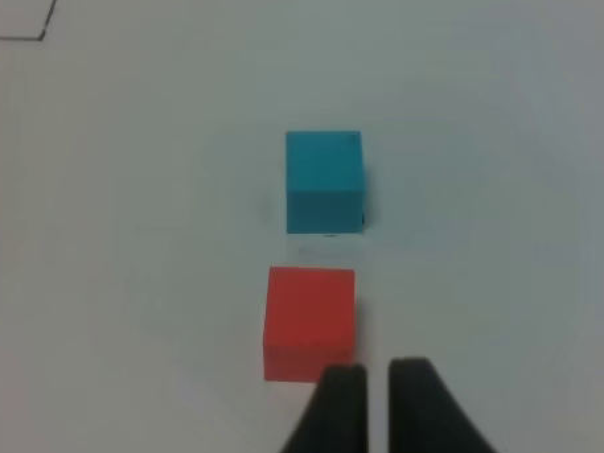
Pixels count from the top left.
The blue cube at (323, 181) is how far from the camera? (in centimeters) 41.2
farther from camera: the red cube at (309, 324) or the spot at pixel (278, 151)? spot at pixel (278, 151)
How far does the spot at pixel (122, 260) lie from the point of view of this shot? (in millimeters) 429
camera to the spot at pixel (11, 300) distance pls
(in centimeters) 41.3
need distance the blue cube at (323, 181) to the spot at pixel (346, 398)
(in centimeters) 31.2
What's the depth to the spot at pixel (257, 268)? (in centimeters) 42.8
